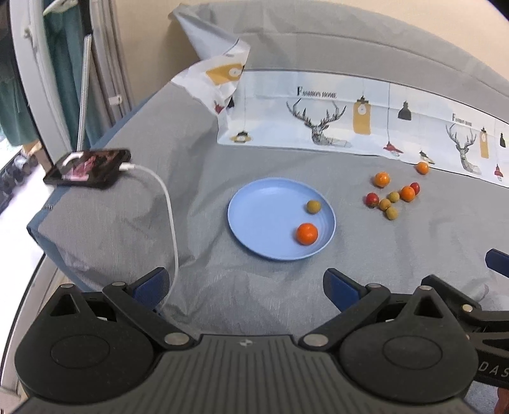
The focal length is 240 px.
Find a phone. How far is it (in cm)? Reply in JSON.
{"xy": [89, 167], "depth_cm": 27.7}
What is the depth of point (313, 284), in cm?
34.1
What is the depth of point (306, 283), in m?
0.34
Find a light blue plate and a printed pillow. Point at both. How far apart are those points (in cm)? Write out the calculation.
Light blue plate: pixel (254, 219), depth ≈ 43.1 cm
Printed pillow: pixel (350, 114), depth ≈ 65.7 cm
Difference in the image plane ≈ 45.1 cm
Depth difference = 65.7 - 43.1 = 22.6 cm
Total distance = √(difference in the image plane² + depth difference²) = √(45.1² + 22.6²) = 50.4 cm
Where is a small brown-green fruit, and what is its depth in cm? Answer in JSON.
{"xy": [313, 207], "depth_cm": 43.4}
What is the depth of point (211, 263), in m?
0.36
